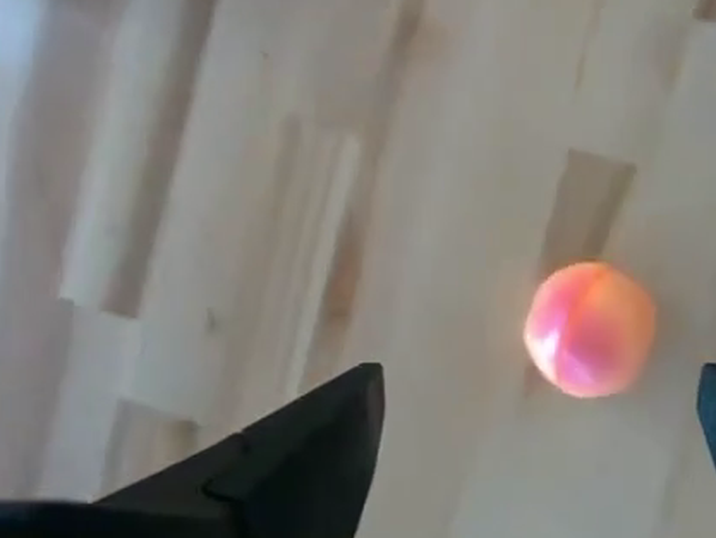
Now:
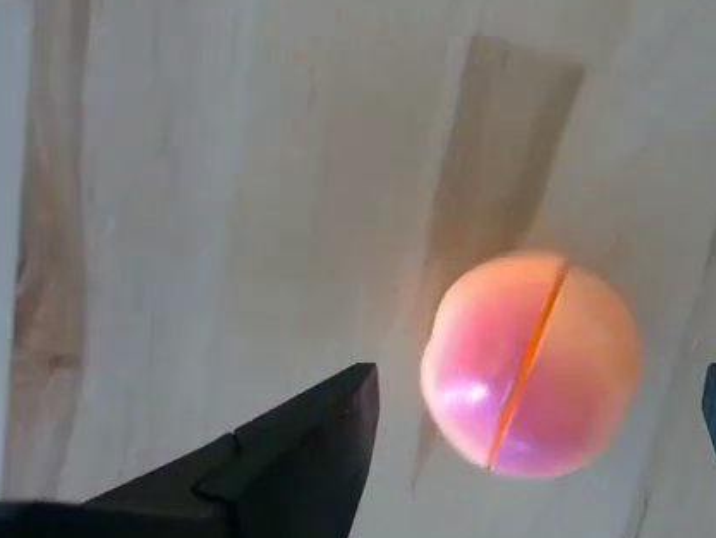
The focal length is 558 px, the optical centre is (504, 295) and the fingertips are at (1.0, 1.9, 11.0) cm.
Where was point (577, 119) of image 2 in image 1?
[632, 193]
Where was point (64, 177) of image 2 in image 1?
[361, 216]
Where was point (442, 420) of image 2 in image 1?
[535, 359]
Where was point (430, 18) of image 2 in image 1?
[547, 139]
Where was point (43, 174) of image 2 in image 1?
[352, 214]
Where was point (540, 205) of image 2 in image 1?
[607, 241]
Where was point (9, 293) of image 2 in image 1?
[325, 273]
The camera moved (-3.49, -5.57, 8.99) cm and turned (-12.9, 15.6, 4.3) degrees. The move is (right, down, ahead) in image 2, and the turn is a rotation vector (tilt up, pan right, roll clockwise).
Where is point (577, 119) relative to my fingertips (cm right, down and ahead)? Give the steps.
Same point in image 1: (632, 193)
Lens distortion: small
Corrected for the turn = (632, 193) rotated by (12.9, -15.6, -4.3) degrees = (468, 55)
Shift in x = 468 − 577 = -109 px
Pixels from centre = 468 − 504 = -36 px
Depth = (focal length × move right − pixels from centre × move ahead) / shift = (558 × (-3.49) − (-36) × 8.99) / (-109) = (-1947.42 − (-323.64)) / (-109) = -1623.78 / (-109) = 14.9 cm
Right of the camera = (x − centre x) × depth / focal length = (577 − 504) × 14.9 / 558 = 1.9 cm
Down from the camera = (y − centre y) × depth / focal length = (119 − 295) × 14.9 / 558 = -4.7 cm
From the fingertips = (right, down, depth) − fingertips = (1.9, -4.7, 14.9) − (1.0, 1.9, 11.0) = (0.9, -6.6, 3.9) cm
Would closing now pinch that exact spot? no
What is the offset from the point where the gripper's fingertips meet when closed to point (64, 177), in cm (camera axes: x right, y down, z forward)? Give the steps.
Same point in image 1: (361, 216)
Lens distortion: small
Corrected for the turn = (361, 216) rotated by (12.9, -15.6, -4.3) degrees = (154, 81)
Shift in y = 81 − 177 = -96 px
Pixels from centre = 81 − 295 = -214 px
Depth = (focal length × move down − pixels from centre × move ahead) / shift = (558 × (-5.57) − (-214) × 8.99) / (-96) = (-3108.06 − (-1923.86)) / (-96) = -1184.2 / (-96) = 12.3 cm
Right of the camera = (x − centre x) × depth / focal length = (64 − 504) × 12.3 / 558 = -9.7 cm
Down from the camera = (y − centre y) × depth / focal length = (177 − 295) × 12.3 / 558 = -2.6 cm
From the fingertips = (right, down, depth) − fingertips = (-9.7, -2.6, 12.3) − (1.0, 1.9, 11.0) = (-10.7, -4.5, 1.3) cm
Would closing now pinch that exact spot? no
